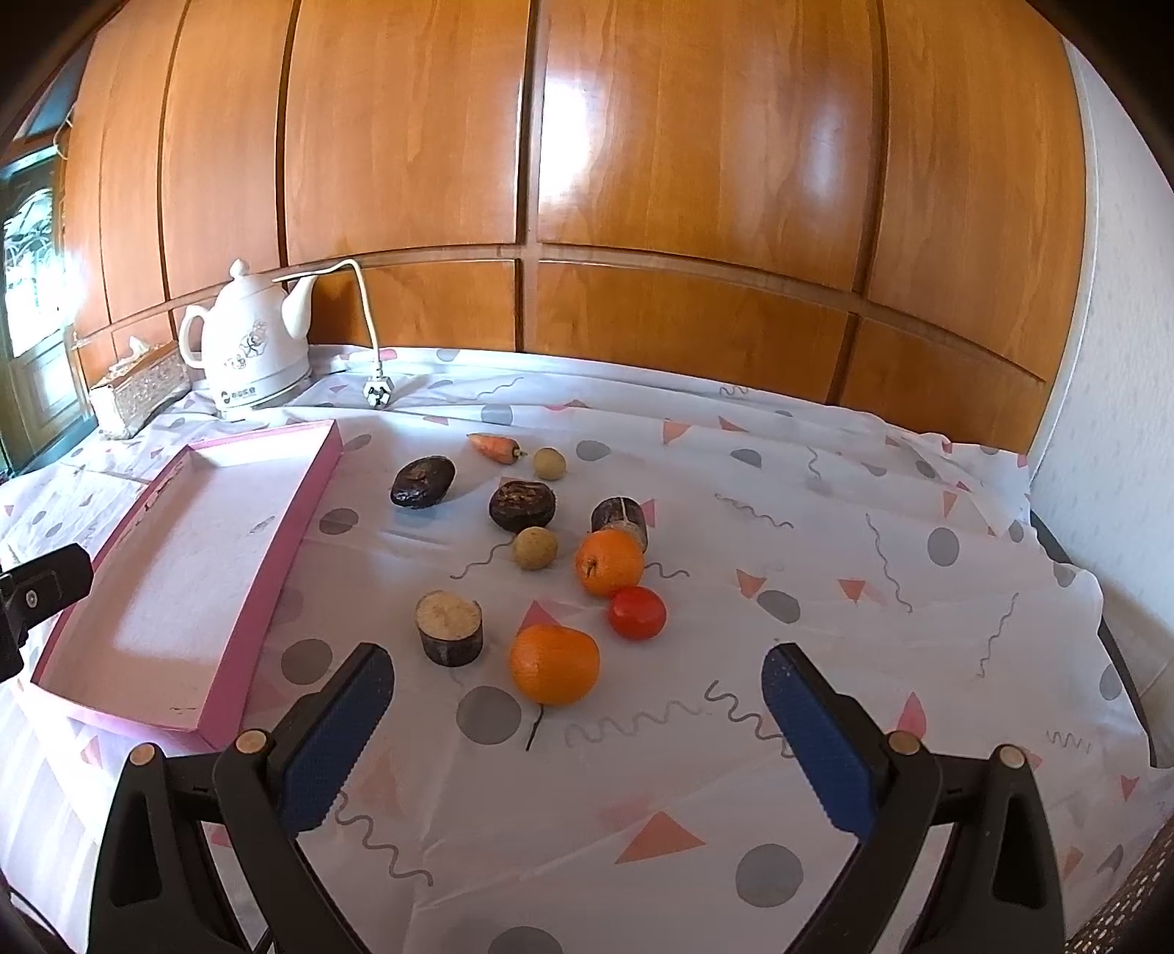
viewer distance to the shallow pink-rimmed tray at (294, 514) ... 260 mm
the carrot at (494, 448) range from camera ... 367 mm
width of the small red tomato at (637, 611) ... 32 mm
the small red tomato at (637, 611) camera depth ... 231 mm
